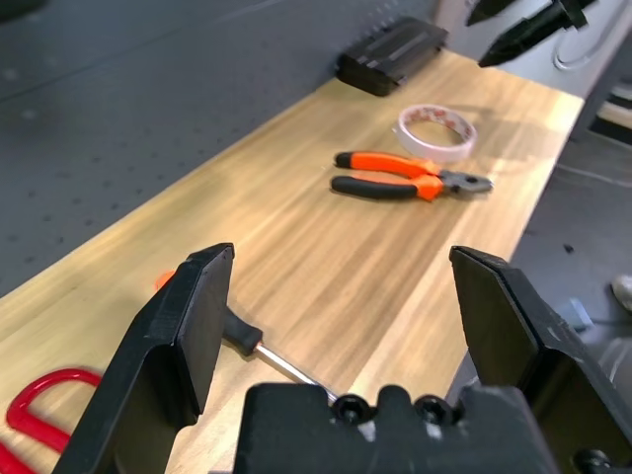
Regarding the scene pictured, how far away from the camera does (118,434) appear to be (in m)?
0.063

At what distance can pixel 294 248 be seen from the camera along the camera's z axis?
32.5 cm

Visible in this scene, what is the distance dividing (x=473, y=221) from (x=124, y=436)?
13.77 inches

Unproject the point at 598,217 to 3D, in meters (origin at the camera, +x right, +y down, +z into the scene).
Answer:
(0.933, -0.064, 1.259)

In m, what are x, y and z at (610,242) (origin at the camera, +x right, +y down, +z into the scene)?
(0.919, 0.017, 1.190)

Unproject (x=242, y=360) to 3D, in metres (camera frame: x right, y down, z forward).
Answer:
(-0.048, 0.083, 0.260)

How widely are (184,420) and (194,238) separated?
0.249 meters

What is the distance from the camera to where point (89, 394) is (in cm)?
24.0

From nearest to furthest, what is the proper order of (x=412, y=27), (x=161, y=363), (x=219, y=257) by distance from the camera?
(x=161, y=363) → (x=219, y=257) → (x=412, y=27)

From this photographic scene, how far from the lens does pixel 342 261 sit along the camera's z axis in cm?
32.0

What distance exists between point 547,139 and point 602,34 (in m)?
0.565

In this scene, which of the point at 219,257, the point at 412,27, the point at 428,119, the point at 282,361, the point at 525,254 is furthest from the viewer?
the point at 525,254

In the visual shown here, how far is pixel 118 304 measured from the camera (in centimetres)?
28.1

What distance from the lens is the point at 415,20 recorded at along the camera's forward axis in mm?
608

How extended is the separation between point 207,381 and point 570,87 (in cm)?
105.5

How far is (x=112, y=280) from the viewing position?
0.293m

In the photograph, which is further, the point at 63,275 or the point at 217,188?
the point at 217,188

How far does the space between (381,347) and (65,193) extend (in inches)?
9.90

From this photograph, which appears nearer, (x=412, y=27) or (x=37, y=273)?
(x=37, y=273)

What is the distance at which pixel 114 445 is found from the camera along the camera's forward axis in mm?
61

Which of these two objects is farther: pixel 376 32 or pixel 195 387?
pixel 376 32

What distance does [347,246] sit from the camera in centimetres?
33.1

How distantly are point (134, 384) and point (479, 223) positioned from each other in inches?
13.68
